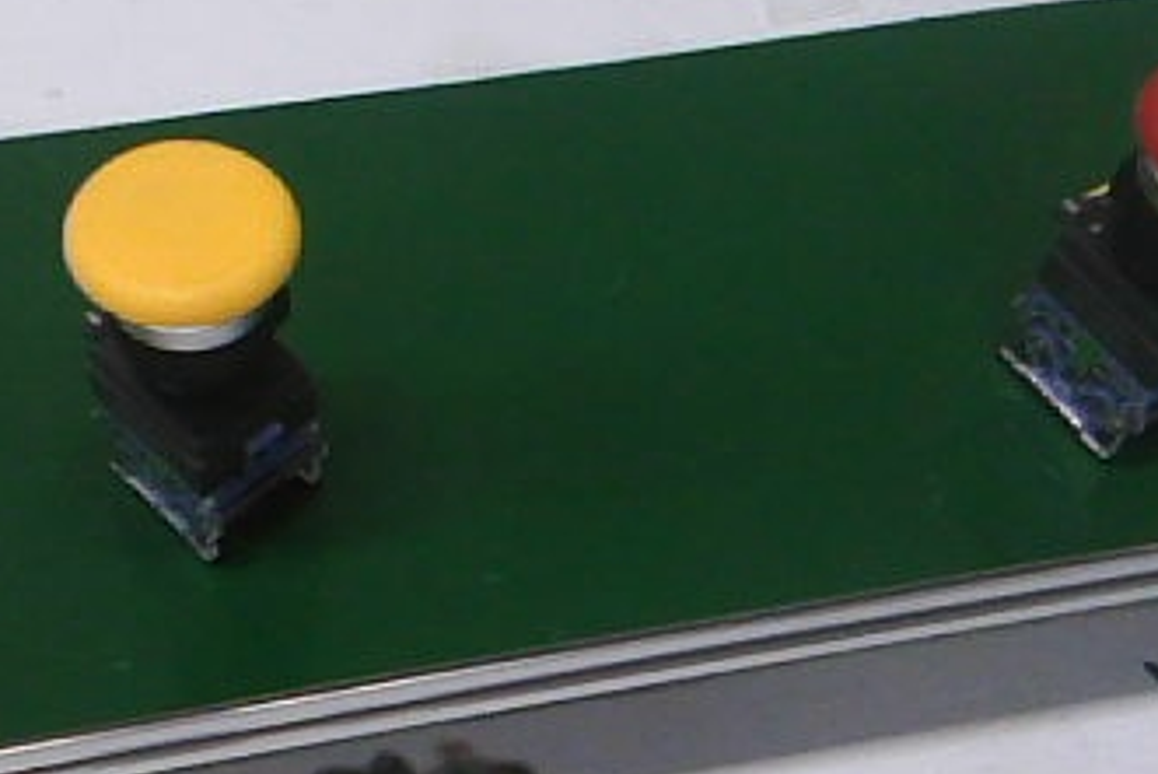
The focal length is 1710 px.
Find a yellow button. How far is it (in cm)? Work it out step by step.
Pixel: (180, 229)
Edge pixels: (64, 232), (299, 232)
Apparent span = 299 − 64 = 235 px
True span ≈ 3.7 cm
Depth = focal length × true span / apparent span = 1710 × 3.7 / 235 = 26.9 cm
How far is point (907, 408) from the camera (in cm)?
35.2
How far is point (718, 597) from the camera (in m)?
0.326
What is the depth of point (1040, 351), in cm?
34.7
